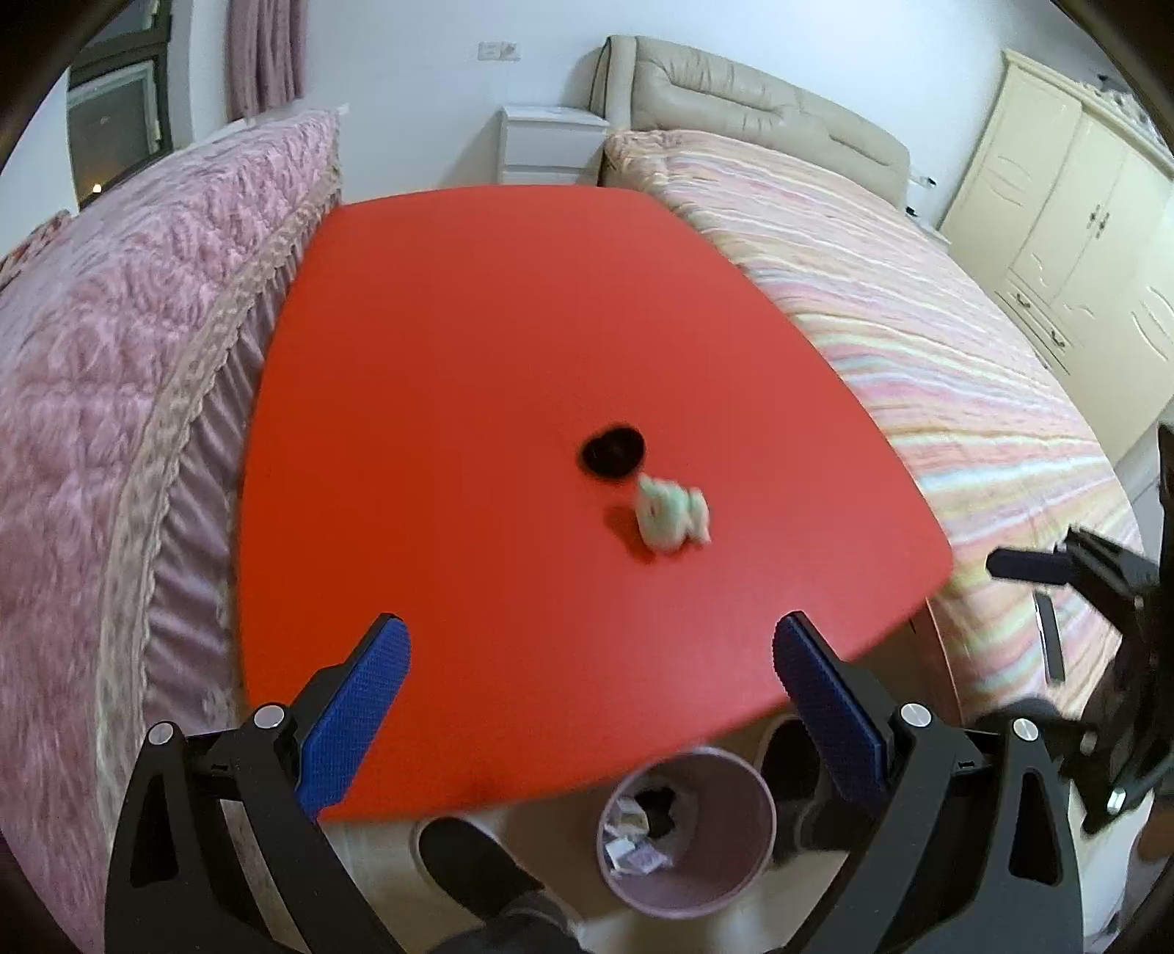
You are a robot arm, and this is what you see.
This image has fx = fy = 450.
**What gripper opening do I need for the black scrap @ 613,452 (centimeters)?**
4.3cm wide.

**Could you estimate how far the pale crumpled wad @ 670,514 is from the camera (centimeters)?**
It's 24.6cm away.

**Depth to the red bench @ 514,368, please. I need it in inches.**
13.1in from the camera.

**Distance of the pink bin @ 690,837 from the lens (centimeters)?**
It's about 50.8cm away.

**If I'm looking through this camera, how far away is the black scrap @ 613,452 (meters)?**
About 0.280m from the camera.

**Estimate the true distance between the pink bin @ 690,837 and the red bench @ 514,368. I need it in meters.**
Around 0.650m.

